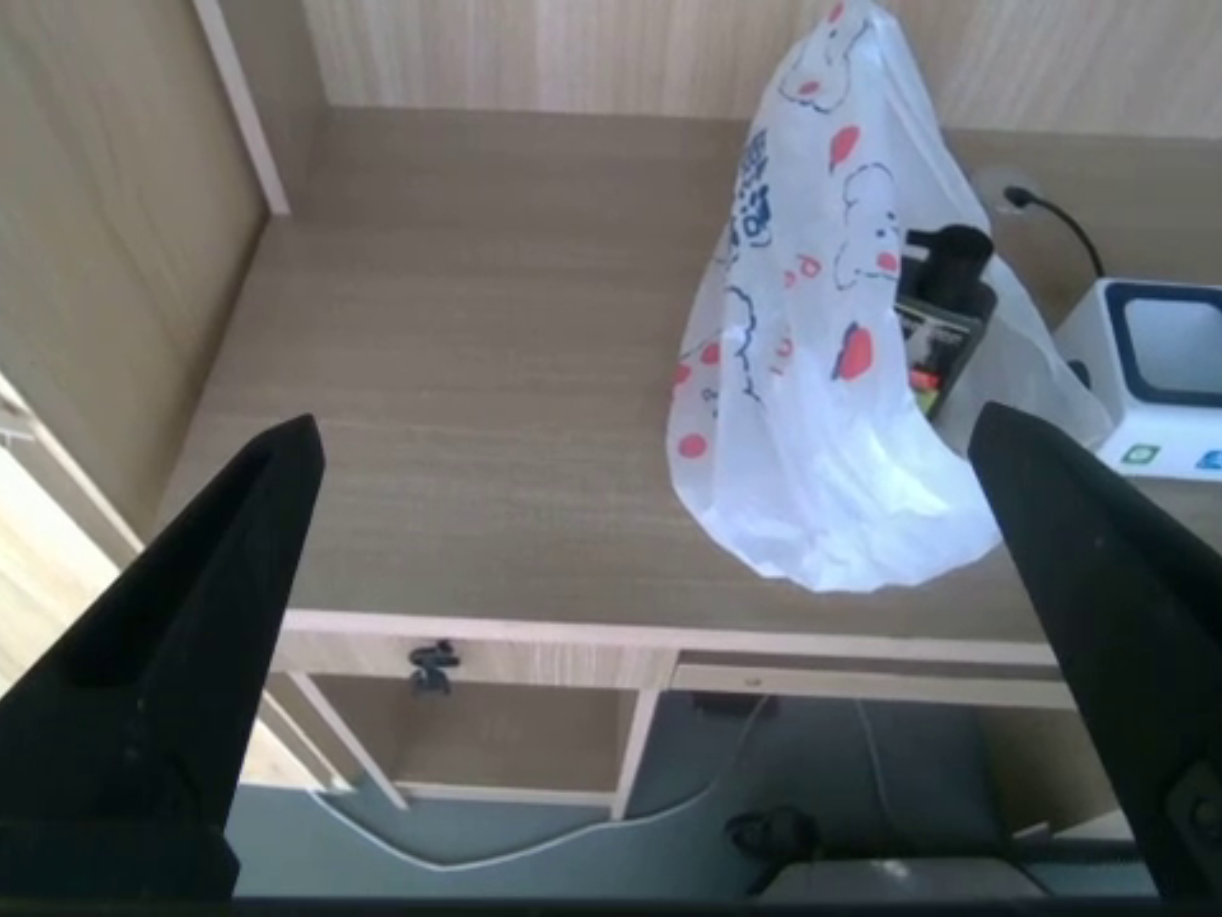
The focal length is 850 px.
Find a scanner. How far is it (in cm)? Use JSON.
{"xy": [1182, 378], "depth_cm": 50.0}
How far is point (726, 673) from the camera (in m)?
0.568
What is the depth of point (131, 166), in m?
0.488
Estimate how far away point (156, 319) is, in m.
0.530
